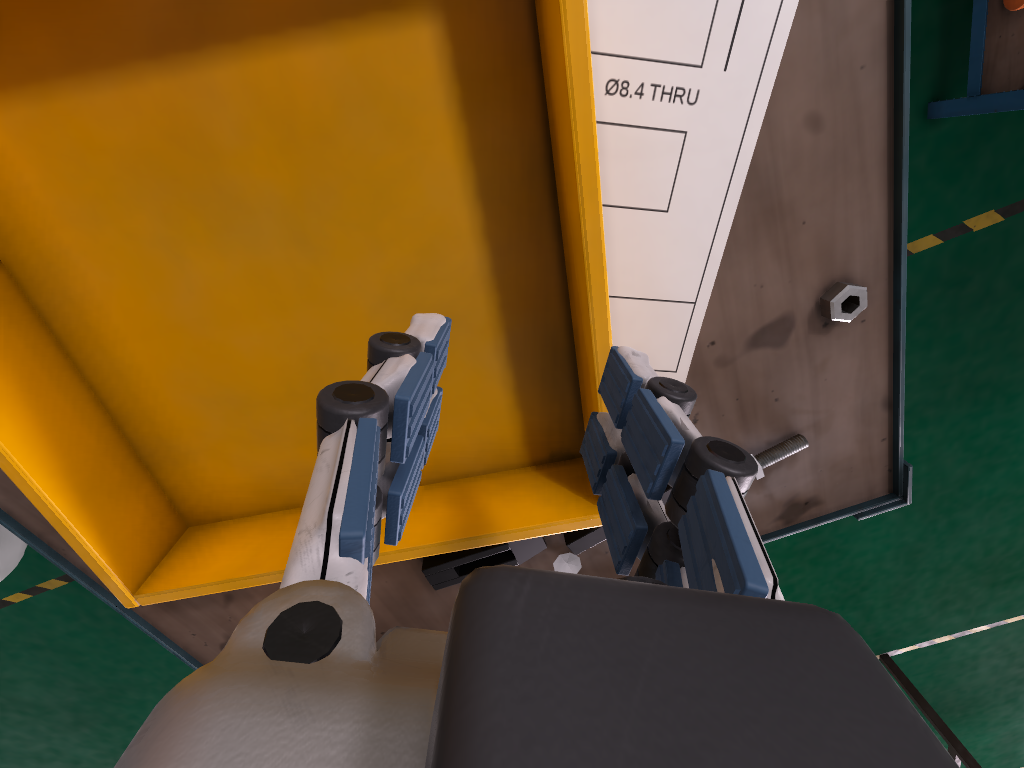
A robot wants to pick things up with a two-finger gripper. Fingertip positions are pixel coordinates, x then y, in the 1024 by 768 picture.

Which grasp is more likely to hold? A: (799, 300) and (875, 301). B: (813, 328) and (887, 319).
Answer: A

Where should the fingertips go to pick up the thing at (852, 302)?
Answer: [[815, 332], [859, 266]]

